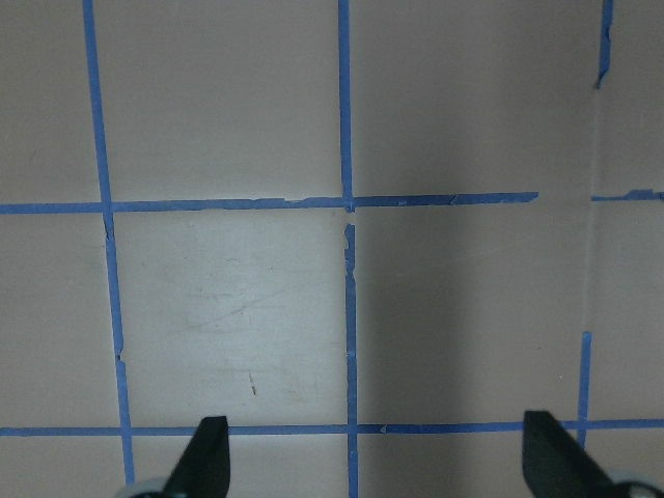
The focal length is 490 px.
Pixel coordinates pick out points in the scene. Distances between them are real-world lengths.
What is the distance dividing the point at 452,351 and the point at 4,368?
462 mm

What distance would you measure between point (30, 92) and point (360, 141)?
1.036 feet

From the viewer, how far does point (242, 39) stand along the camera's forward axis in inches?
17.63

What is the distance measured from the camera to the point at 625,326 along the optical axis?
48.5cm

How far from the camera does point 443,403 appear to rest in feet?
1.64

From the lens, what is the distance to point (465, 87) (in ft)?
1.49

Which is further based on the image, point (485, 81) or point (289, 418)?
point (289, 418)

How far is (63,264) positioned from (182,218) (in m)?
0.13

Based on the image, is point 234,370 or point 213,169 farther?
point 234,370

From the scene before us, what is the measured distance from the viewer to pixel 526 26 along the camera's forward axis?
1.455 feet

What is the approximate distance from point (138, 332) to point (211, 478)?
0.41 m

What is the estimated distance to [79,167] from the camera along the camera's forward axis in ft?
1.54

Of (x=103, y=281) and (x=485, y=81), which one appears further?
(x=103, y=281)

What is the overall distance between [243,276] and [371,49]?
249mm

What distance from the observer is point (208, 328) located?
19.33 inches

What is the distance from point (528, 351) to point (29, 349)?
1.672 feet

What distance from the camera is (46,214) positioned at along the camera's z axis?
475mm

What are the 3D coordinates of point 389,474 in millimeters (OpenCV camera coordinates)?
(52, 240, 513)

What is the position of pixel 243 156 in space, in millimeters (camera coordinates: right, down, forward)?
(-93, -88, 465)

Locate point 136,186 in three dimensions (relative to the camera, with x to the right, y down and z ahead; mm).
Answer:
(-198, -60, 470)

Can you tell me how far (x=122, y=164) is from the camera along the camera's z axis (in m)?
0.47
